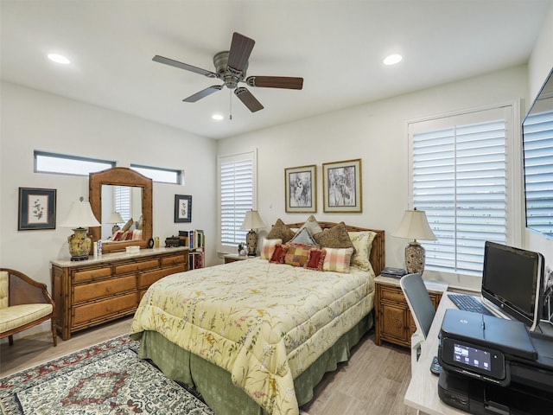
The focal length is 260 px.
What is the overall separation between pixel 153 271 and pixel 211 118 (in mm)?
2482

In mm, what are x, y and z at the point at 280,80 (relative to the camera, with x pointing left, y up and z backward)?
(-33, 1083, -2229)

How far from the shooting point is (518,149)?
2521 mm

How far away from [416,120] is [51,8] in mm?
3553

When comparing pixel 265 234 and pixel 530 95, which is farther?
pixel 265 234

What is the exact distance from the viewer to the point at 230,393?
1.83 metres

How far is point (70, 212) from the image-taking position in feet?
10.3

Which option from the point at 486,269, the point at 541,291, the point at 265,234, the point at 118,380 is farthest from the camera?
the point at 265,234

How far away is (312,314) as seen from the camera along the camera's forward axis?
2.02m

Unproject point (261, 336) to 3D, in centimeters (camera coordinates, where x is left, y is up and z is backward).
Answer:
(10, -83, -168)

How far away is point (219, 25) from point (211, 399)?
2.86 m

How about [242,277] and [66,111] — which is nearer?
[242,277]

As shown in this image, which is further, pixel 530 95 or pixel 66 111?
pixel 66 111

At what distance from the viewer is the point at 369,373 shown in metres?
2.40

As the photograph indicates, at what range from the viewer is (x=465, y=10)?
1897 millimetres

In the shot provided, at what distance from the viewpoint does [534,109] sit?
1689 millimetres

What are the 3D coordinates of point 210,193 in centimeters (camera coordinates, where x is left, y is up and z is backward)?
(133, 29, -524)

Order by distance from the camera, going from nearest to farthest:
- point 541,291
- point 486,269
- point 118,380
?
point 541,291 → point 486,269 → point 118,380

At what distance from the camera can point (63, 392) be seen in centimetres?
211

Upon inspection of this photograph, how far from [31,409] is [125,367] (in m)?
0.65

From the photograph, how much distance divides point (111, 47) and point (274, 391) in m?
3.04

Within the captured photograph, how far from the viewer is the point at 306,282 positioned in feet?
8.54

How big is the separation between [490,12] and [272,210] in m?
3.40
